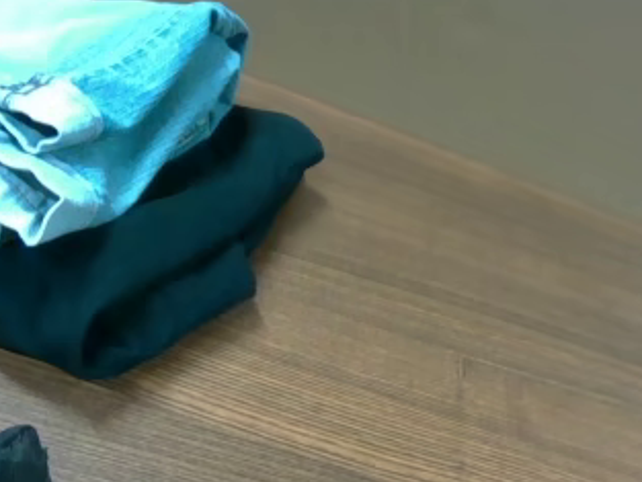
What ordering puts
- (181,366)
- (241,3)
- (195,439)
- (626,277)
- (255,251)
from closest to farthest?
(195,439)
(181,366)
(255,251)
(626,277)
(241,3)

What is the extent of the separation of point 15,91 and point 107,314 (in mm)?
110

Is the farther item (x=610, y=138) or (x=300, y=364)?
(x=610, y=138)

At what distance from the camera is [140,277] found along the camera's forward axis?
0.978 feet

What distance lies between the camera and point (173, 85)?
36.7 cm

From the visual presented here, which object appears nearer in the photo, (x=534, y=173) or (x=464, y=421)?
(x=464, y=421)

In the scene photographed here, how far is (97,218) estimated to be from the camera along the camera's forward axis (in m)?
0.309

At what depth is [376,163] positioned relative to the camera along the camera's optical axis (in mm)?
551

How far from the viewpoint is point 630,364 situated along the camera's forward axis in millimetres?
433

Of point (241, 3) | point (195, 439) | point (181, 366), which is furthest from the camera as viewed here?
point (241, 3)

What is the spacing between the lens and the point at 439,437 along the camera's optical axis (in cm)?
33.4

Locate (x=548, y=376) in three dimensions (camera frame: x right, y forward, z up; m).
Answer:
(0.139, 0.398, -0.083)

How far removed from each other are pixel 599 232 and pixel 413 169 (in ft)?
0.590

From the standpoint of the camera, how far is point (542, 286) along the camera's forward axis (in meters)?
0.478

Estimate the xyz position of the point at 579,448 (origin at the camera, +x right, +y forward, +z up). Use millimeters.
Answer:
(142, 356, -114)

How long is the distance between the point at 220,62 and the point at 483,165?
30.0 cm

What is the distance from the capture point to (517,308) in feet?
1.456

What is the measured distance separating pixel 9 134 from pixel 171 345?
4.50 inches

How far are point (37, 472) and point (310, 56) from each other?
1.761 feet

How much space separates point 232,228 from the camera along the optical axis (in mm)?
358

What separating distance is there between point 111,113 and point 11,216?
8.2 centimetres

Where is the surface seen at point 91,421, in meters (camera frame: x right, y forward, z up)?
(-0.094, 0.285, -0.074)

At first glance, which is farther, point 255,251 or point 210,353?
point 255,251
